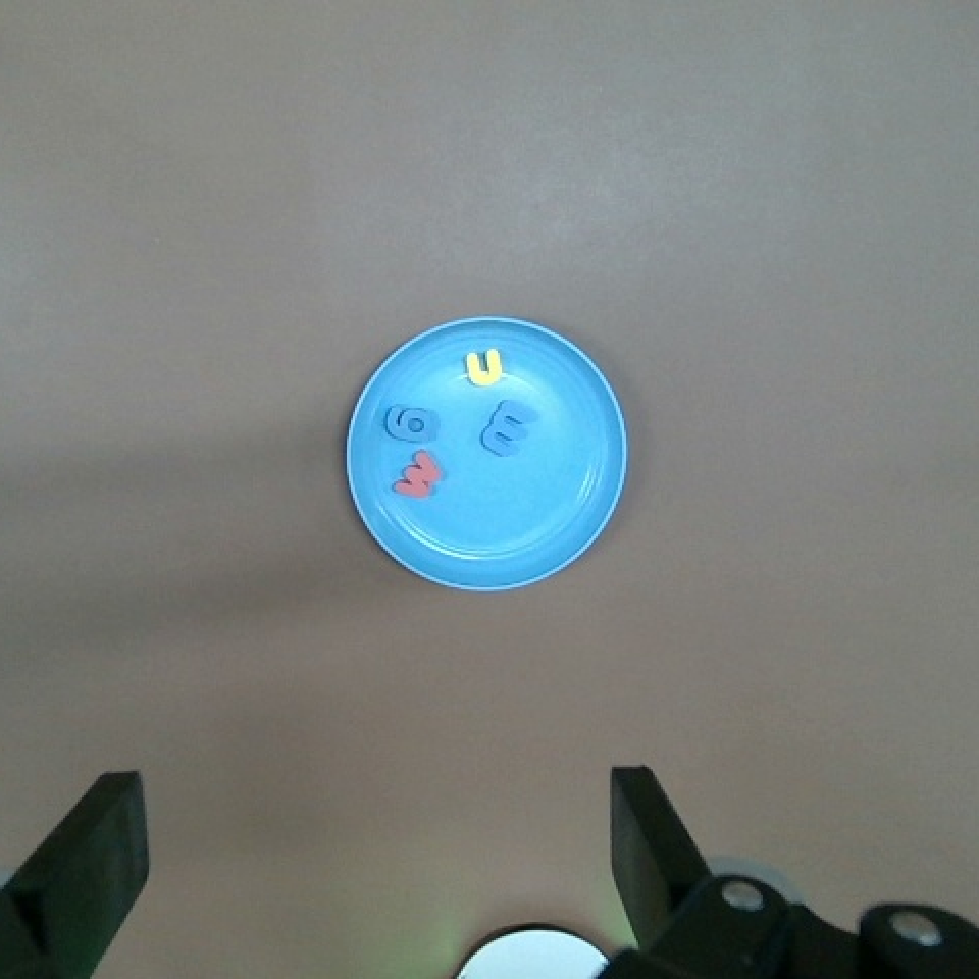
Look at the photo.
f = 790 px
Horizontally, the blue plate at (490, 437) is offset from the gripper to the right.
The fingertips would draw even with the blue plate at (490, 437) after a forward move of 412 mm.
